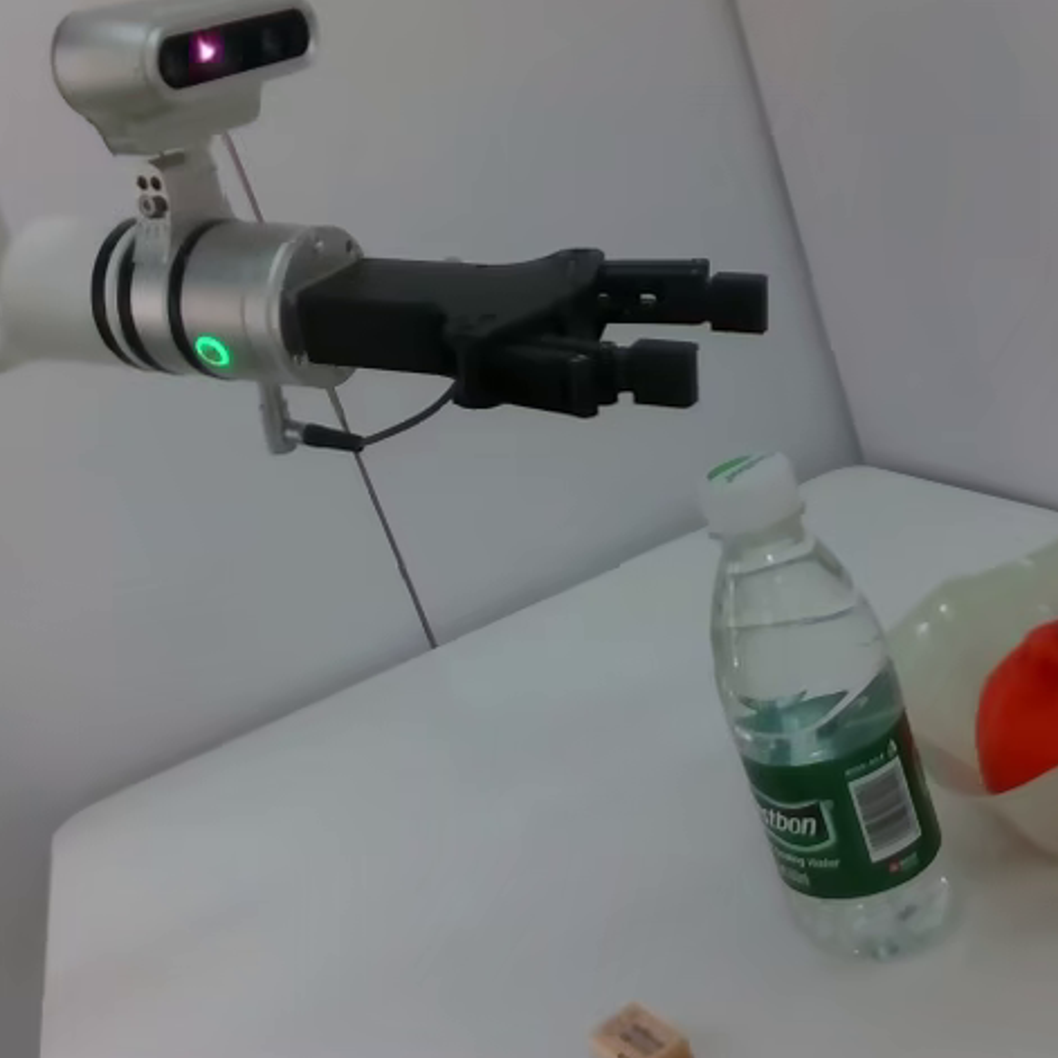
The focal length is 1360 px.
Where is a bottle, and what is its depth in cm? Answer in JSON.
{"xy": [830, 755], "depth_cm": 44.9}
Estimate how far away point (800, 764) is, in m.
0.453
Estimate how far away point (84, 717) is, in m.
0.866
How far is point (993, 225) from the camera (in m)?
0.742
